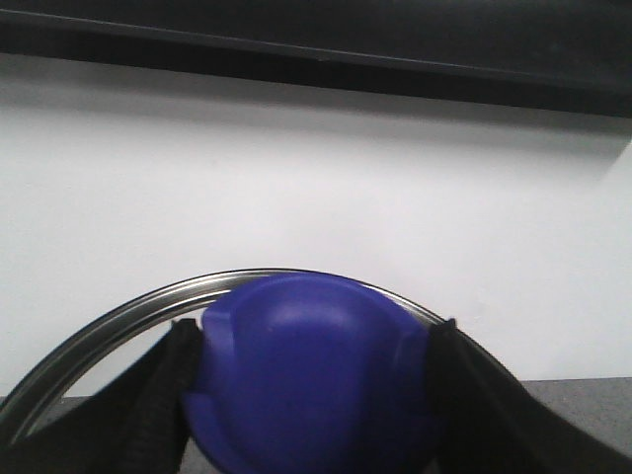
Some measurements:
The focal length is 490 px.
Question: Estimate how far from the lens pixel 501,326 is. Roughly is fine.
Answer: approx. 49cm

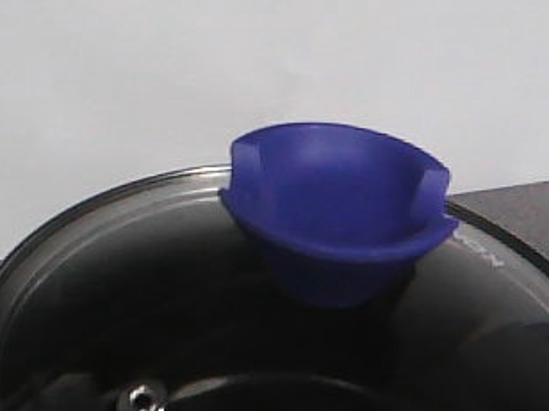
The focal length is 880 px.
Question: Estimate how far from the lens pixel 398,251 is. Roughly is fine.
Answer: approx. 19cm

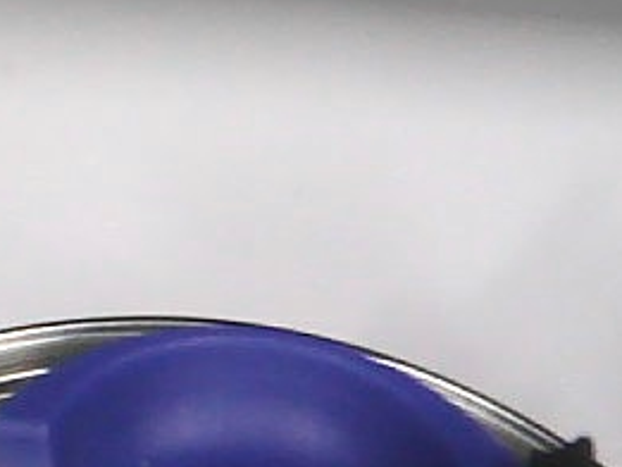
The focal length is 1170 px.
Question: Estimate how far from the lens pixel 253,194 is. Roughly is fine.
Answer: approx. 41cm

